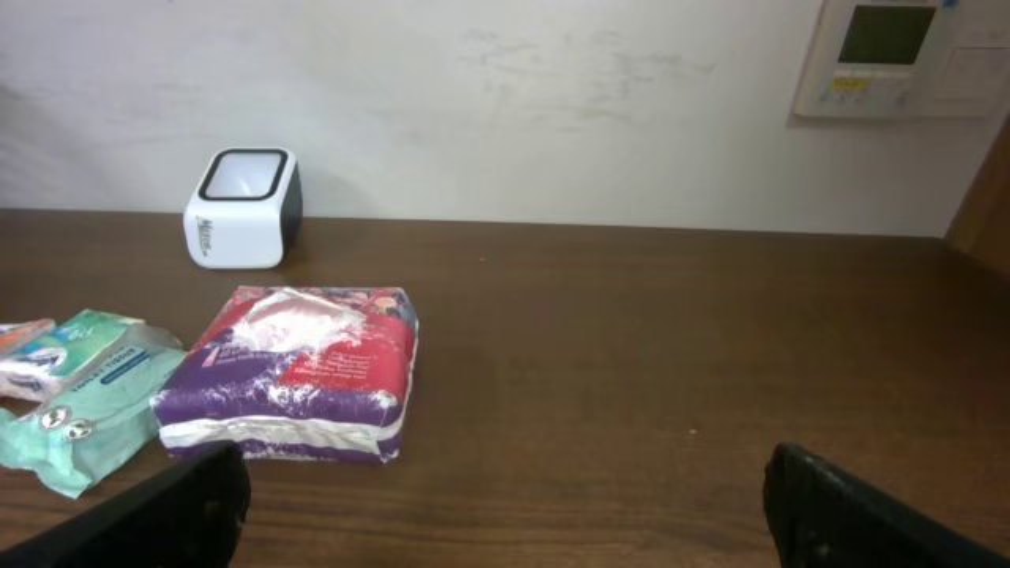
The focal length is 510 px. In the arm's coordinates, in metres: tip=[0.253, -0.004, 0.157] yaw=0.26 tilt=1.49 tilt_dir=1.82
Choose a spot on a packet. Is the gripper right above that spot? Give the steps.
Packet: at (74, 439)
Spot straight below the gripper: below the picture
Offset right in the picture ~ -0.220 m
Offset up in the picture ~ 0.126 m
Picture right, in the arm's axes = (cos(yaw), sin(yaw)) = (cos(0.26), sin(0.26)) = (0.966, 0.257)
Picture up, in the arm's axes = (-sin(yaw), cos(yaw)) = (-0.257, 0.966)
Move = offset right * picture right + offset up * picture up = -0.220 * (0.966, 0.257) + 0.126 * (-0.257, 0.966) = (-0.245, 0.065) m
New position = tip + move = (0.253, -0.004) + (-0.245, 0.065) = (0.008, 0.061) m
Length of the move = sqrt((-0.245)**2 + 0.065**2) = 0.253 m
Lined up (within 0.02 m)? 0.253 >= 0.02, so no
